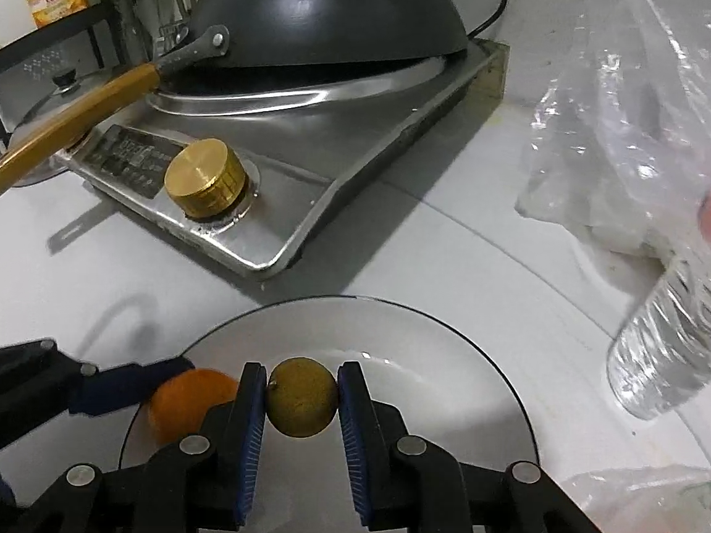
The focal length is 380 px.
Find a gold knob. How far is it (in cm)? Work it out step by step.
Position in the image: (207, 178)
Edge pixels: (172, 200), (238, 159)
Apparent size = √((238 - 172)² + (200 - 159)²) = 78 px
Actual size ≈ 3.7 cm
Distance from the camera = focal length · actual size / apparent size = 380 · 3.7 / 78 = 18.0 cm
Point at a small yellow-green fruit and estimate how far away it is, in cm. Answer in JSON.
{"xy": [303, 398], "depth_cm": 10.8}
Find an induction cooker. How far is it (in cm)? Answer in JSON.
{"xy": [294, 203], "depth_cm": 17.9}
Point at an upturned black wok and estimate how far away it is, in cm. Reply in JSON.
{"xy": [337, 5], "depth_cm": 24.4}
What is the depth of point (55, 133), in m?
0.236
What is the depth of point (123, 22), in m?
0.713
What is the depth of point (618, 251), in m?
0.215
